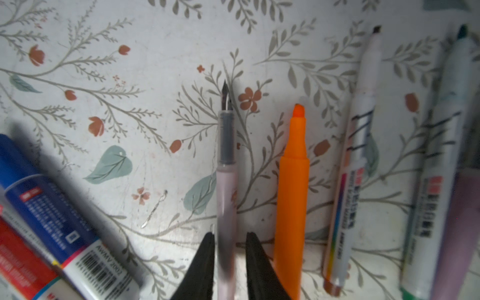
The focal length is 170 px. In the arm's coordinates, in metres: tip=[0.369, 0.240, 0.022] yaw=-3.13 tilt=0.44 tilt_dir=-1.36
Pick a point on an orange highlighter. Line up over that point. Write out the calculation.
Orange highlighter: pixel (291, 181)
Going straight down, the gripper lands at: (229, 240)
Offset right in the picture: about 0.032 m
Offset up in the picture: about 0.034 m
Picture right, in the arm's axes = (cos(yaw), sin(yaw)) = (cos(-3.13), sin(-3.13)) = (-1.000, -0.012)
Picture up, in the arm's axes = (-sin(yaw), cos(yaw)) = (0.012, -1.000)
Move = offset right * picture right + offset up * picture up = 0.032 * (-1.000, -0.012) + 0.034 * (0.012, -1.000) = (-0.032, -0.034) m
New position = tip + move = (0.369, 0.240) + (-0.032, -0.034) = (0.337, 0.206) m
Length of the move = sqrt((-0.032)^2 + (-0.034)^2) = 0.047 m
Already lined up (within 0.02 m)? 0.047 >= 0.02, so no
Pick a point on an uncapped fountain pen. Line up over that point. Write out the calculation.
Uncapped fountain pen: pixel (226, 169)
Going straight down, the gripper lands at: (229, 240)
Offset right in the picture: about -0.002 m
Offset up in the picture: about 0.039 m
Picture right, in the arm's axes = (cos(yaw), sin(yaw)) = (cos(-3.13), sin(-3.13)) = (-1.000, -0.012)
Picture up, in the arm's axes = (-sin(yaw), cos(yaw)) = (0.012, -1.000)
Move = offset right * picture right + offset up * picture up = -0.002 * (-1.000, -0.012) + 0.039 * (0.012, -1.000) = (0.002, -0.039) m
New position = tip + move = (0.369, 0.240) + (0.002, -0.039) = (0.371, 0.201) m
Length of the move = sqrt(0.002^2 + (-0.039)^2) = 0.039 m
Already lined up (within 0.02 m)? 0.039 >= 0.02, so no
